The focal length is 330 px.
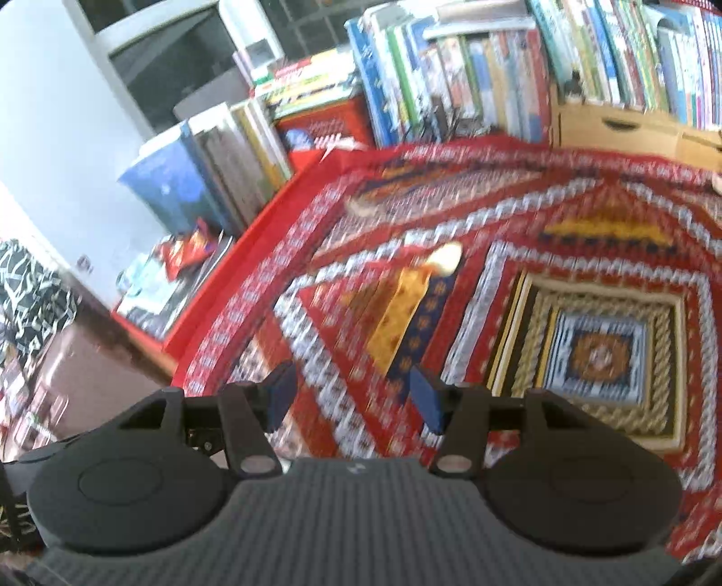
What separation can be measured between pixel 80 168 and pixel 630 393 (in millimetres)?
920

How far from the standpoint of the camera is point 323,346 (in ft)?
1.321

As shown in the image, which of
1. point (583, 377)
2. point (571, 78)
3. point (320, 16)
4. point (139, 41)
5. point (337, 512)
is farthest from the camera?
point (320, 16)

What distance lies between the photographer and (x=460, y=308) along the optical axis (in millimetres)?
367

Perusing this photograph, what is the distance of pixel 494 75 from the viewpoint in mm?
489

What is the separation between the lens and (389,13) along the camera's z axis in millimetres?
508

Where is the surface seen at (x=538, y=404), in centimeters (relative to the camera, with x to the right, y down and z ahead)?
(4.6, 3.0, 7.3)

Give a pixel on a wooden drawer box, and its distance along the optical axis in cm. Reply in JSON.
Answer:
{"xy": [622, 126], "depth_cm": 39.2}

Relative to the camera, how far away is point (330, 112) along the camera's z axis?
62.4cm

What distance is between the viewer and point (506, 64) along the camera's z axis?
0.457 meters

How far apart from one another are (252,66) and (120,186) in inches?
18.93

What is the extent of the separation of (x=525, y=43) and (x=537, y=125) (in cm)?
16.3

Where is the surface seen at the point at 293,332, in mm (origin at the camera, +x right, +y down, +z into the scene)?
(-83, 59, 432)

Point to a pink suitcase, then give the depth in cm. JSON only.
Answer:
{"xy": [81, 378], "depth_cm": 49.3}

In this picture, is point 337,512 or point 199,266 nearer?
point 337,512

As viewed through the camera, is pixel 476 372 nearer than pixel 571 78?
Yes

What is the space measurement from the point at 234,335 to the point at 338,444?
0.743ft

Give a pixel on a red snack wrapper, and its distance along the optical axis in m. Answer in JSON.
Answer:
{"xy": [187, 250], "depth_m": 0.541}

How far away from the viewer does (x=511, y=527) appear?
3.9 cm

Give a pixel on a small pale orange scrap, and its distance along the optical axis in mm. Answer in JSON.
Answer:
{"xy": [445, 259], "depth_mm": 414}

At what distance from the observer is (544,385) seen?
0.279 meters
